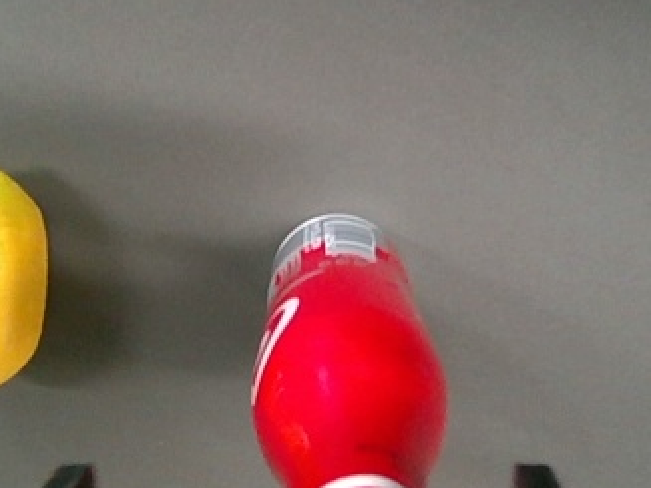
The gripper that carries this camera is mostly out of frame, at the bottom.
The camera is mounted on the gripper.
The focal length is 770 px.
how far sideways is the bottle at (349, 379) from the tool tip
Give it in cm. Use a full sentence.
The sideways correction needed to align the end effector with the bottle at (349, 379) is 1 centimeter right.
